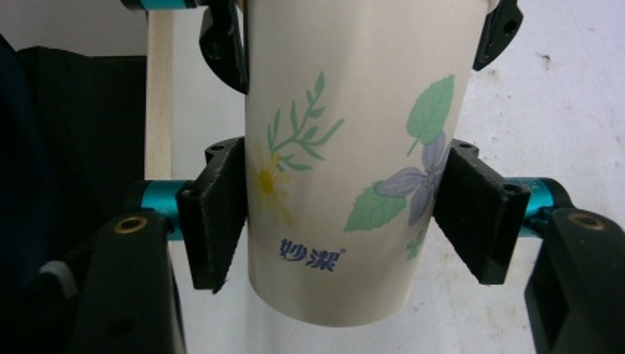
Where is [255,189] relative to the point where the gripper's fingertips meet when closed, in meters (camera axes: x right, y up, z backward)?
(-0.022, 0.004, 0.038)

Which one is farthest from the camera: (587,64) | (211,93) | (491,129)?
(587,64)

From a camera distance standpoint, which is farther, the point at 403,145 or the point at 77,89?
the point at 77,89

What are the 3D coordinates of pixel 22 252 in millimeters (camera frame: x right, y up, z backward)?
(-191, -50, -210)

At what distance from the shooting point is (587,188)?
0.208m

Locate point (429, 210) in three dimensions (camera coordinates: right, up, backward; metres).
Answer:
(0.027, -0.008, -0.074)

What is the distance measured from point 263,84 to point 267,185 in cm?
2.2

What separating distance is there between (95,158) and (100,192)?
30 millimetres

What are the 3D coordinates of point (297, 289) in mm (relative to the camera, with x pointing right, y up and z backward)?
(-4, -27, -76)

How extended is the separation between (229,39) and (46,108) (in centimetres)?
28.7

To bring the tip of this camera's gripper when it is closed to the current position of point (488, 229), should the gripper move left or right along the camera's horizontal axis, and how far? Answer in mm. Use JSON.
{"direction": "right", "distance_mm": 28}

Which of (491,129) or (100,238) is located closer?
(100,238)

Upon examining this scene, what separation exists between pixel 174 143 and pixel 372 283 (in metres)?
0.140

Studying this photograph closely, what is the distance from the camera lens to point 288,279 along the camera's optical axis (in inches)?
2.98

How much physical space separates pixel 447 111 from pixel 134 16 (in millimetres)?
1068

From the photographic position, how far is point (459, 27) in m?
0.056

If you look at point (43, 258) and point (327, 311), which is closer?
point (327, 311)

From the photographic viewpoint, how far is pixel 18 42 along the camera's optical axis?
2.682 feet

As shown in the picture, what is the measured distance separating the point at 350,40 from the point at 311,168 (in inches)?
0.95

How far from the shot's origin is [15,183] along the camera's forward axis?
8.50 inches

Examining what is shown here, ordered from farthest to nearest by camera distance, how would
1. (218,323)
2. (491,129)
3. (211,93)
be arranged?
(491,129) > (211,93) > (218,323)

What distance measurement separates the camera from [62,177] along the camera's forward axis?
0.259m

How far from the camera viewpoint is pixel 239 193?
83mm

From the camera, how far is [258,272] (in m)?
0.082

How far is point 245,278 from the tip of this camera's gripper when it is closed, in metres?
0.077

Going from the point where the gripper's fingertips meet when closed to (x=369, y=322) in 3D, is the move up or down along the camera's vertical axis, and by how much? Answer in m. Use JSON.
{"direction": "down", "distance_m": 0.029}

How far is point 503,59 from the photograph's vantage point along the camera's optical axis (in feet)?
0.746
